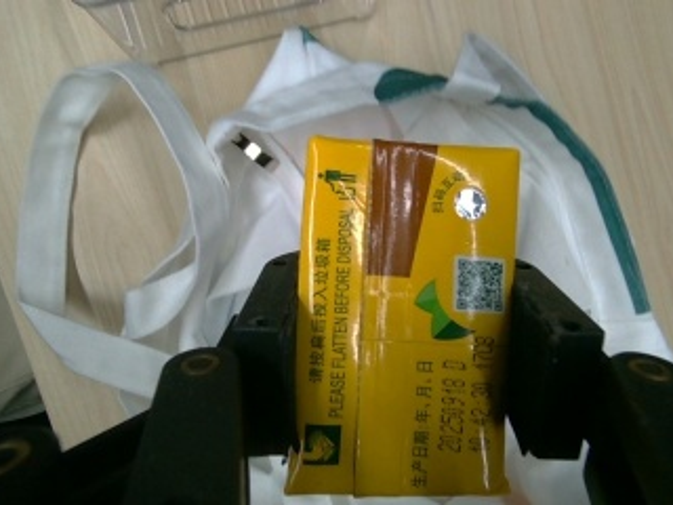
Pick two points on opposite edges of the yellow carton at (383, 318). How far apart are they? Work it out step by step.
Actual size ≈ 3.3 cm
Edge pixels: (300, 315), (508, 323)
Size in the image = √((508 − 300)² + (323 − 315)²) = 208 px
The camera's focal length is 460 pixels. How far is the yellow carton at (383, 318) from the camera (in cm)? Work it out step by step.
Depth = focal length × actual size / size in the image = 460 × 3.3 / 208 = 7.3 cm
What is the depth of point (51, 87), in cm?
26.3
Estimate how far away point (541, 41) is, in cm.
30.2
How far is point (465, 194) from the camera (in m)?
0.07
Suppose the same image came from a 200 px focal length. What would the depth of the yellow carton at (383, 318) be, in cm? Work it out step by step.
Depth = focal length × actual size / size in the image = 200 × 3.3 / 208 = 3.2 cm
